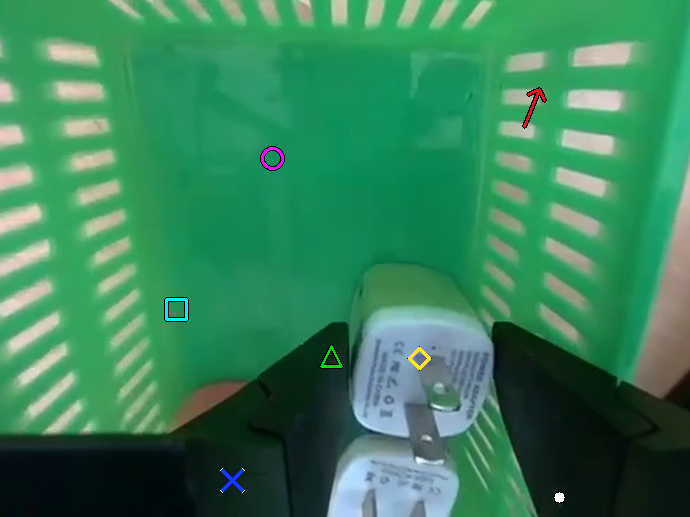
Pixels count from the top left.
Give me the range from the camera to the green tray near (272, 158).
~11.8 centimetres
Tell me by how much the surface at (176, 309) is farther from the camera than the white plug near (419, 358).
~4.0 centimetres
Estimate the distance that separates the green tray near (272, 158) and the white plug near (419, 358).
~6.1 centimetres
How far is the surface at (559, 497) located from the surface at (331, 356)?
~4.4 centimetres
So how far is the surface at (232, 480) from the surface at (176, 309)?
~9.7 centimetres
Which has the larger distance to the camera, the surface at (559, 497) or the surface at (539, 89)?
the surface at (539, 89)
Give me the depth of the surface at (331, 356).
~8.5 centimetres
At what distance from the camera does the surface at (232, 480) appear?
~4.3 centimetres
